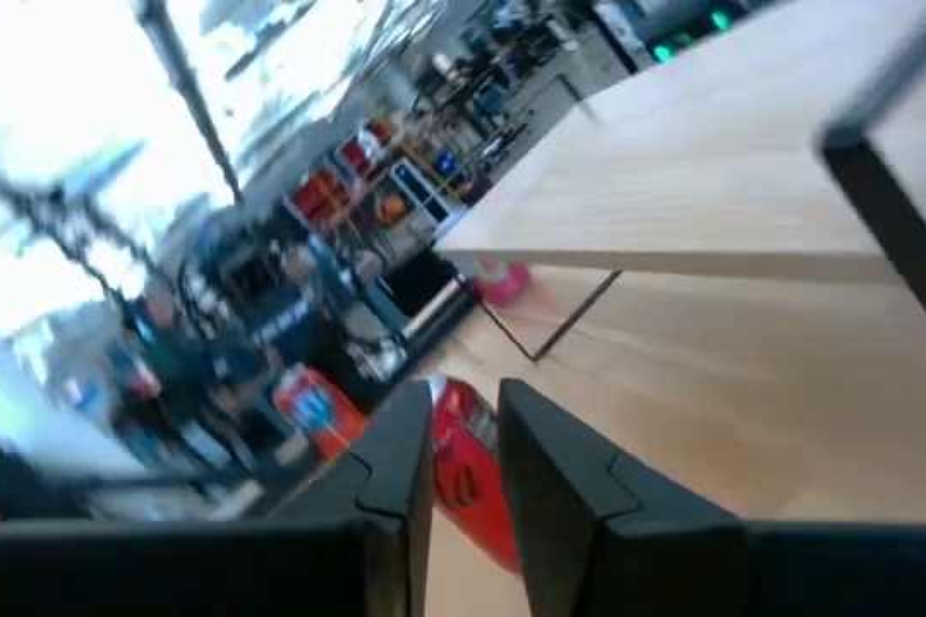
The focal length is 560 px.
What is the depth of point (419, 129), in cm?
370.4
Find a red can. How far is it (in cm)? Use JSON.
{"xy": [465, 461], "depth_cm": 29.5}
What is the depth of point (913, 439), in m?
0.235
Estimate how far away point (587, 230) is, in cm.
26.2
